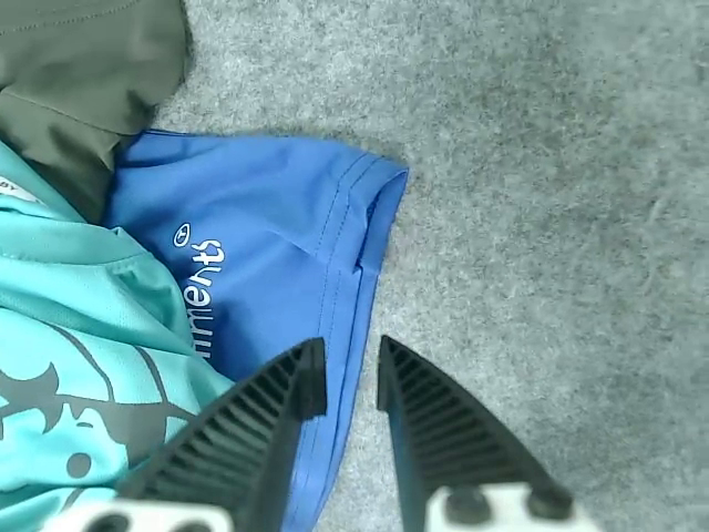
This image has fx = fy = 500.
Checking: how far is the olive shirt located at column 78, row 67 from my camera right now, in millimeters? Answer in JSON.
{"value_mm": 239}
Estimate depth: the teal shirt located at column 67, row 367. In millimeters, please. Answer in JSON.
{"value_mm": 201}
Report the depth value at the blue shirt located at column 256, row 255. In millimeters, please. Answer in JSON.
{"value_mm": 239}
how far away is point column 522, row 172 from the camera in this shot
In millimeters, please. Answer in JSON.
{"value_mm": 237}
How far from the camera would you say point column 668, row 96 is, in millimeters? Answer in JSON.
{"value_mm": 225}
